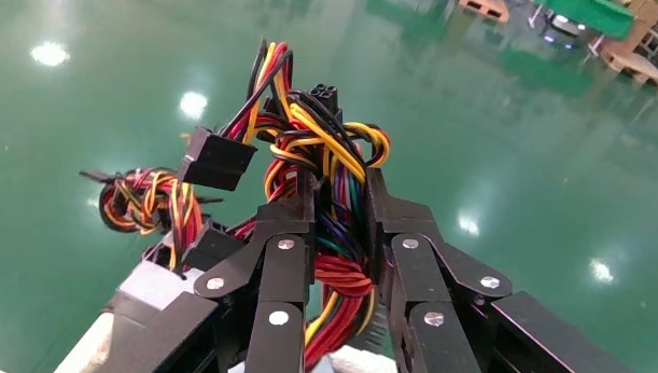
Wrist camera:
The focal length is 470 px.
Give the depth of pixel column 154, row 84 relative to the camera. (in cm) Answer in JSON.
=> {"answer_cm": 222.1}
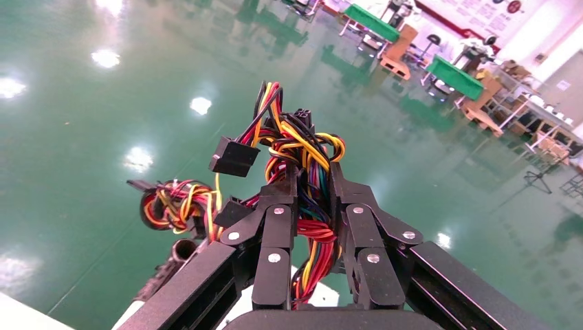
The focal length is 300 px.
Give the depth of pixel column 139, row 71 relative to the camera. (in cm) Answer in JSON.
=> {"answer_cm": 205.2}
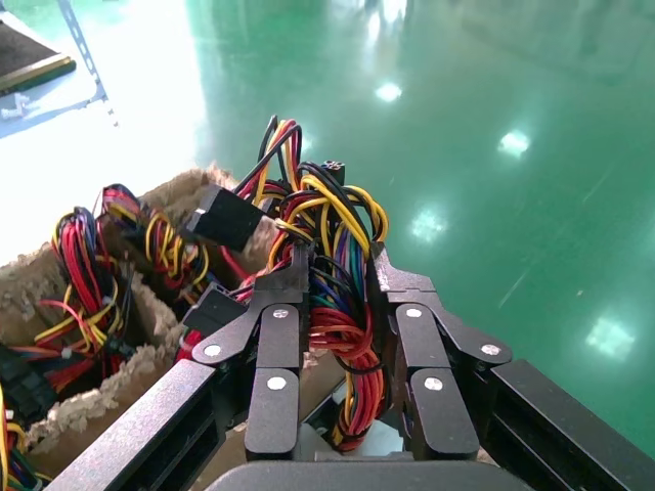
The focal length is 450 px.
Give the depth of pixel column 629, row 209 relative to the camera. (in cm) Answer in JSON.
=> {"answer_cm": 166.7}
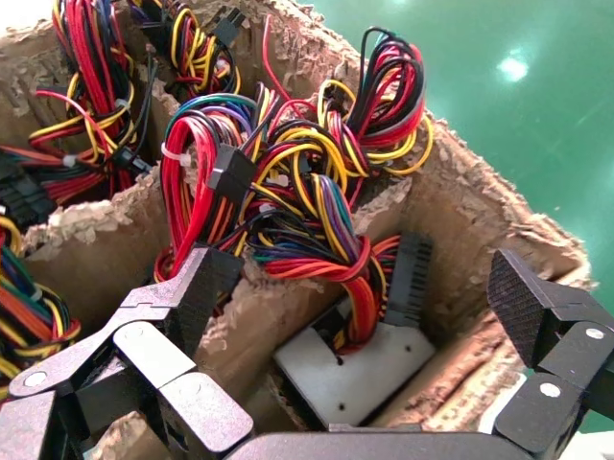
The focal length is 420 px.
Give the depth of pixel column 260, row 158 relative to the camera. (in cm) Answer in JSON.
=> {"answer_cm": 18.8}
